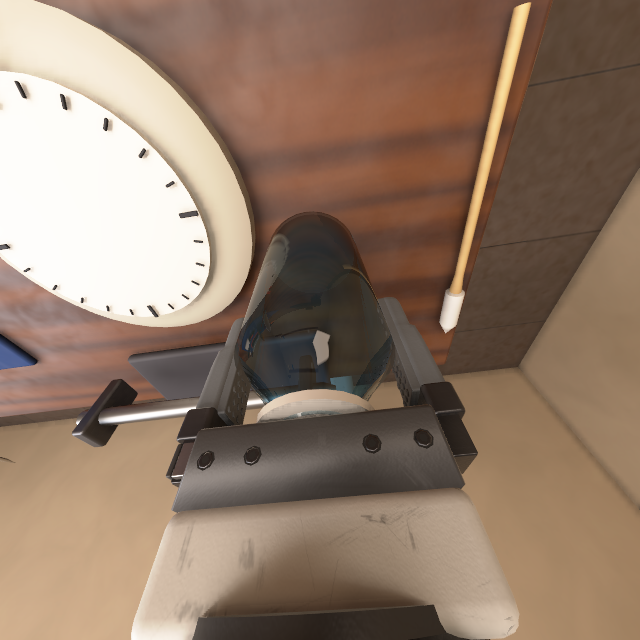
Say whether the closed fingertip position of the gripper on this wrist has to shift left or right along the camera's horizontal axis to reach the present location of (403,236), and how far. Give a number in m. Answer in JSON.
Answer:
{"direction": "right", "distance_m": 0.071}

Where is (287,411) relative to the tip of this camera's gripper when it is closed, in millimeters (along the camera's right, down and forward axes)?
(-7, 27, -62)

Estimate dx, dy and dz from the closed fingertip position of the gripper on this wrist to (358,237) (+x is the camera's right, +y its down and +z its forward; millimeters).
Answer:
(34, -67, 62)

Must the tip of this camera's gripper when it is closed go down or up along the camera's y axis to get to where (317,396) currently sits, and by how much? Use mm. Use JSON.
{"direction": "down", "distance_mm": 22}

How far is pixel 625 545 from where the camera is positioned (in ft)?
2.985

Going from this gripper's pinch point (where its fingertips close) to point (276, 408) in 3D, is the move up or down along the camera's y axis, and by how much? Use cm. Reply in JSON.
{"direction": "down", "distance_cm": 2.6}

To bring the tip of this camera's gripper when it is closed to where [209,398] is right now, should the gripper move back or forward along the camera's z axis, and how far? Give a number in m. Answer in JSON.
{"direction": "back", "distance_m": 0.040}

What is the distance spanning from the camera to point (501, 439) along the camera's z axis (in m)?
1.245

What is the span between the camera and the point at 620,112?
73.7 cm

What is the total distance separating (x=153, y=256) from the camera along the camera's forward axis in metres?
0.166

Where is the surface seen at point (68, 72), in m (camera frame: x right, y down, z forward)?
(-0.120, -0.118, 0.113)

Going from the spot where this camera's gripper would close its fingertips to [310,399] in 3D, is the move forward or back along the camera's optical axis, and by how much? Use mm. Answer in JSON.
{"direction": "back", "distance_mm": 66}

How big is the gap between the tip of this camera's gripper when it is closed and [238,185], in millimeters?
103

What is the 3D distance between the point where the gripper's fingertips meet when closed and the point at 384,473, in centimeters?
8.5

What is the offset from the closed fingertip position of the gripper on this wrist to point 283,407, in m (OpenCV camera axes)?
(-0.008, 0.025, -0.064)

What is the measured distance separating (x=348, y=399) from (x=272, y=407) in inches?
0.86

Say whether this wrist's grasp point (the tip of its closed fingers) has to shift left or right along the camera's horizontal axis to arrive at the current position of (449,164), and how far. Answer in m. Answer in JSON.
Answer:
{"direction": "right", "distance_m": 0.091}

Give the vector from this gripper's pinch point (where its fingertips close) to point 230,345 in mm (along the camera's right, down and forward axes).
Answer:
(-40, 13, -19)
